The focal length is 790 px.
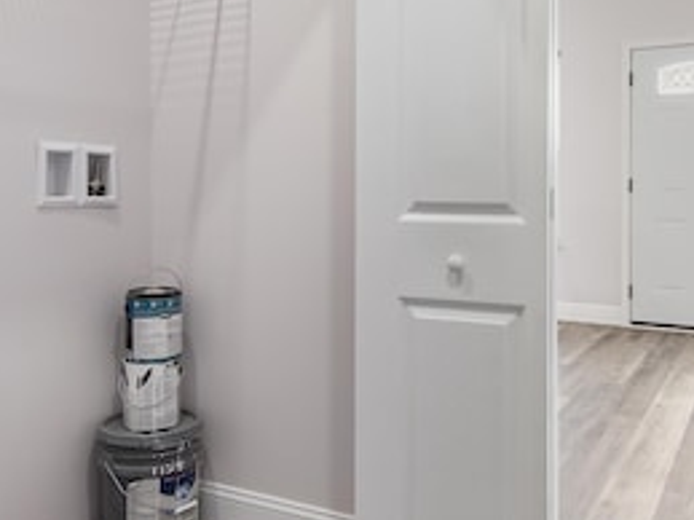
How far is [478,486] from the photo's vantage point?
6.12 feet

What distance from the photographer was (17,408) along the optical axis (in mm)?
2137

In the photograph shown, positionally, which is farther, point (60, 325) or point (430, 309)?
point (60, 325)

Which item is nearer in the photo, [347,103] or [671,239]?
[347,103]

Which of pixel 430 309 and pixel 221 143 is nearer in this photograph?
pixel 430 309

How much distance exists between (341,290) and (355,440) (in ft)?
1.35

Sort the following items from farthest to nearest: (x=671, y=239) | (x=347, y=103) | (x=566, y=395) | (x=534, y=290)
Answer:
(x=671, y=239) → (x=566, y=395) → (x=347, y=103) → (x=534, y=290)

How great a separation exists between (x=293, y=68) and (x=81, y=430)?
1233 mm

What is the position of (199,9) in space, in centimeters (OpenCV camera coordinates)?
(-46, -79, 239)

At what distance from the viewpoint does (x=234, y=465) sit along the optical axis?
2.50 m

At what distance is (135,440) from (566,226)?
447 centimetres

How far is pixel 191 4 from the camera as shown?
2.39m

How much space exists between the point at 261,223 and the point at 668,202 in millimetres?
4149

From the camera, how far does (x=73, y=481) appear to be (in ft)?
7.66

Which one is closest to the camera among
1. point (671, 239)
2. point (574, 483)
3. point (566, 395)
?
point (574, 483)

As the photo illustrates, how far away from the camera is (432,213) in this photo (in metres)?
1.87

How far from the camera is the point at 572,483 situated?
118 inches

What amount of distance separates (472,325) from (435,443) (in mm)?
297

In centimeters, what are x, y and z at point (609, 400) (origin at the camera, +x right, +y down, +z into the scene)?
(130, 68, 404)

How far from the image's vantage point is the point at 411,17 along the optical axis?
6.00ft

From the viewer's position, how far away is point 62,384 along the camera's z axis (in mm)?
2271

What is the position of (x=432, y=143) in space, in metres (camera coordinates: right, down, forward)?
(0.20, -0.28, 1.84)

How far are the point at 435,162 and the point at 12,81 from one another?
1.14 meters
